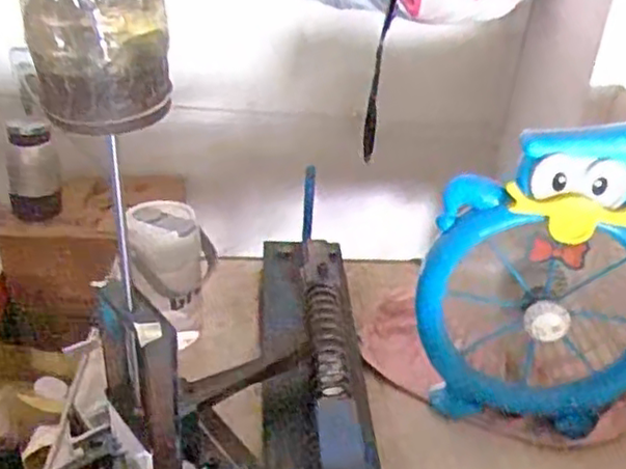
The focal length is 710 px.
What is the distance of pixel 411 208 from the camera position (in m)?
1.404

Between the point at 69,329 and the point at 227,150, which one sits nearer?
the point at 69,329

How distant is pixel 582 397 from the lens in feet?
2.302

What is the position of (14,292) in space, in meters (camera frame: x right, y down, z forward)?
(-0.507, 0.098, 1.191)

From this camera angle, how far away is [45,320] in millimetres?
1124

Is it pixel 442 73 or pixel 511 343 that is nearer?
pixel 511 343

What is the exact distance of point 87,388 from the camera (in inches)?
30.08

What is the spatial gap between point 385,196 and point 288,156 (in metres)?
0.229

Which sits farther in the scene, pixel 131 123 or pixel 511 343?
pixel 511 343

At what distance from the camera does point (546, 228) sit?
2.059ft

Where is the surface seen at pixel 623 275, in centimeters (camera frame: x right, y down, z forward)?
(27.8, 3.7, 64.3)

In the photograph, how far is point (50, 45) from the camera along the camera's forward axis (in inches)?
11.54

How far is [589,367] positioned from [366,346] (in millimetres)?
239

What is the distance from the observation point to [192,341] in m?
0.827

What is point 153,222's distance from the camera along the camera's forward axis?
73.2cm

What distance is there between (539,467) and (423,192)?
754 mm

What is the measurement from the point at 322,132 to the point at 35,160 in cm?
48.3

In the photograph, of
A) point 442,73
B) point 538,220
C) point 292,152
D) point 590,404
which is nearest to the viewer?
point 538,220

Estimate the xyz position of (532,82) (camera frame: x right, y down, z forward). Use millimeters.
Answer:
(362, -251, 1181)

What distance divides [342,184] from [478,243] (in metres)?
0.697

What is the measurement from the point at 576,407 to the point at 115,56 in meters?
0.583

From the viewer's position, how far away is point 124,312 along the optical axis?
1.346 ft

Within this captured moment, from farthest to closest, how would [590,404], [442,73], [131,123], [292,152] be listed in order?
1. [292,152]
2. [442,73]
3. [590,404]
4. [131,123]
